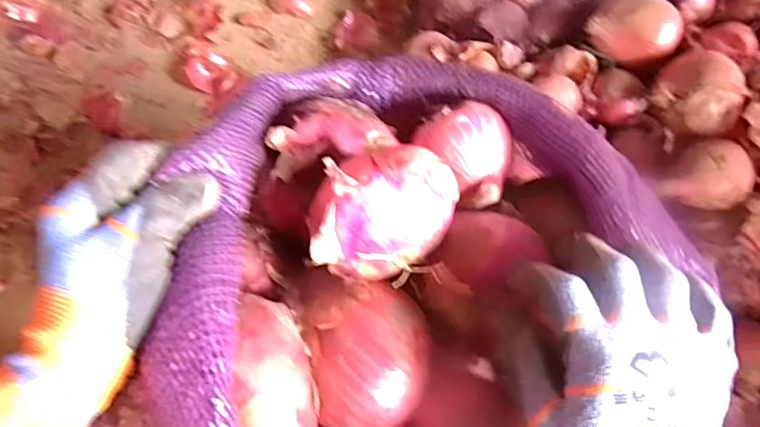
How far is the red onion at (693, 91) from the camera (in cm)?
58.5
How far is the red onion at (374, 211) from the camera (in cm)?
28.8
